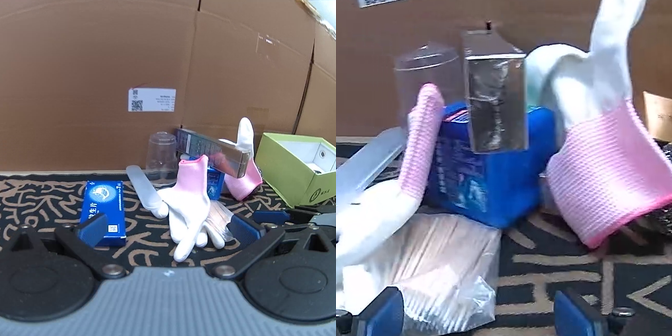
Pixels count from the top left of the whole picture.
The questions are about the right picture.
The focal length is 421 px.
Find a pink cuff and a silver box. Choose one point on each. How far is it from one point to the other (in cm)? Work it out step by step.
Pink cuff: at (420, 143), depth: about 20.2 cm
Silver box: at (493, 98), depth: about 15.6 cm
Gap in the image plane: about 3.6 cm
Depth gap = 20.2 - 15.6 = 4.6 cm
Straight-line distance = sqrt(gap in the image plane^2 + depth gap^2) = sqrt(3.6^2 + 4.6^2) = 5.8 cm
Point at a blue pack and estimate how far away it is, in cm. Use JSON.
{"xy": [487, 173], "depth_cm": 20.5}
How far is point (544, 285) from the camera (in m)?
0.193
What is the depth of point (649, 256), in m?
0.199
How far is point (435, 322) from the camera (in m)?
0.168
